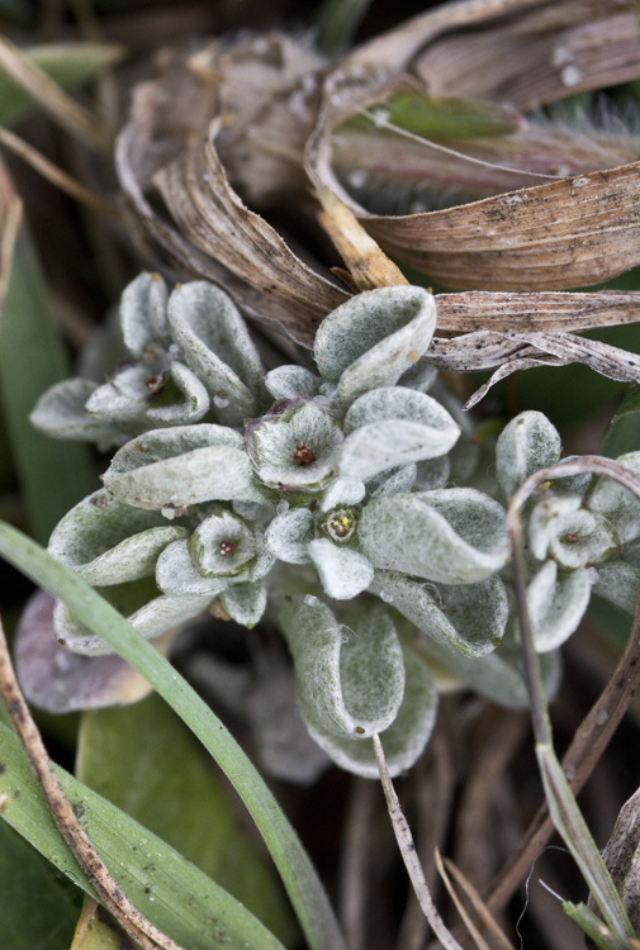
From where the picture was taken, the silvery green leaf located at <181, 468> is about 7 centimetres away.
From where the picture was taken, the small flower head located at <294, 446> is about 8 centimetres away.
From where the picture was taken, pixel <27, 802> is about 8 centimetres away.
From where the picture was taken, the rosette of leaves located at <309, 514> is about 8 centimetres away.
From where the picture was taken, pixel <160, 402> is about 8 centimetres away.
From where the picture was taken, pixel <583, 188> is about 8 centimetres away.
